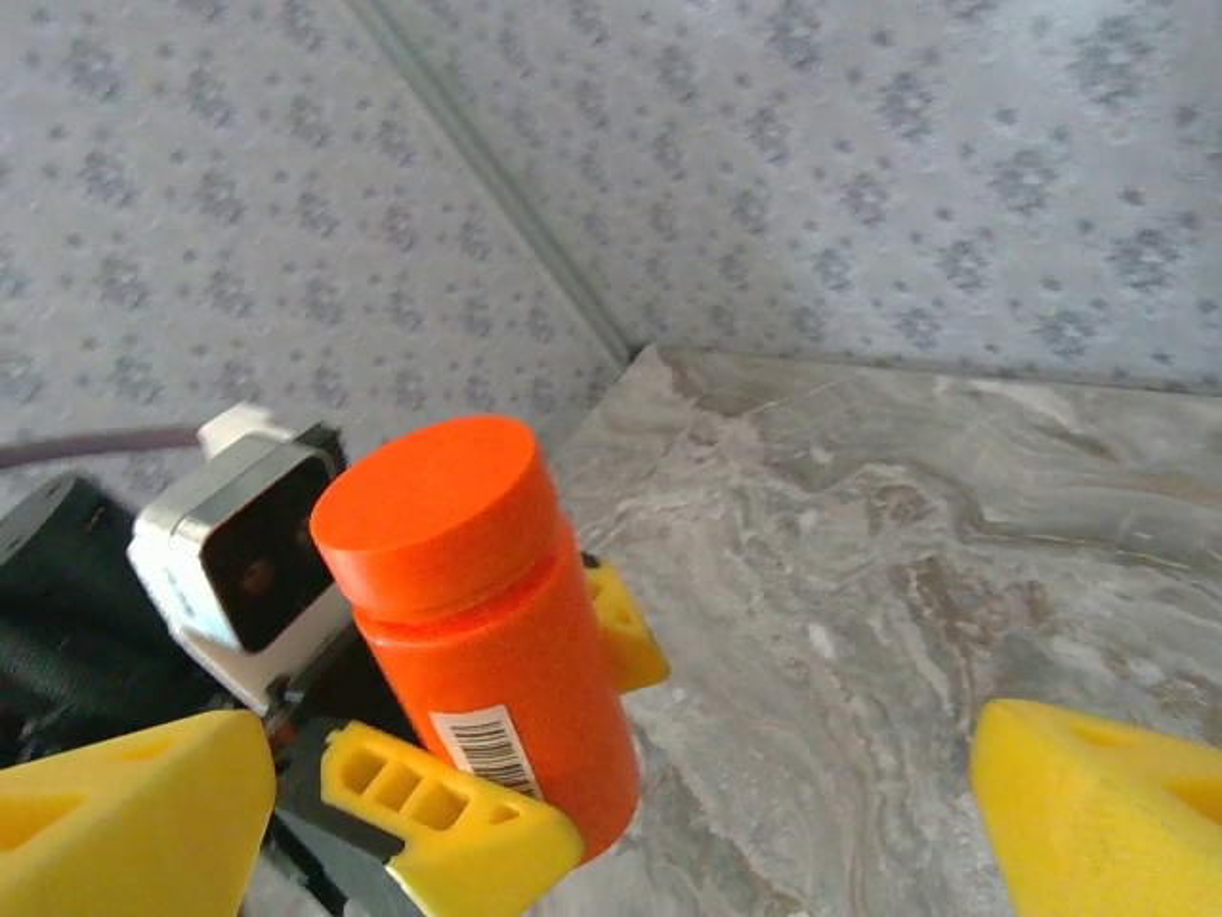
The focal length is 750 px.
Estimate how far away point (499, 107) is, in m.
0.76
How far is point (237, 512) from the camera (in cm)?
17.0
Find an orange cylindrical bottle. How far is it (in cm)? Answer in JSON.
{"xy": [443, 535], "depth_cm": 13.7}
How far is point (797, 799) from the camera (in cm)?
45.6
